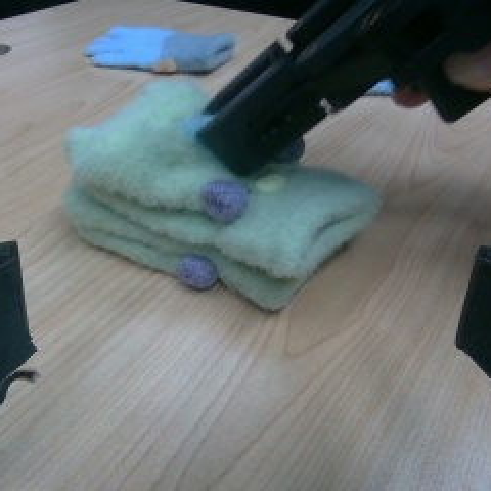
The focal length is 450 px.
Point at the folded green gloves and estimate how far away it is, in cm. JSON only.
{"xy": [217, 209], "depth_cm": 15.2}
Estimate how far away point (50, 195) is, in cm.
22.5
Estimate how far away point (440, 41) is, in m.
0.112
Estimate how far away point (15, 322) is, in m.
0.086
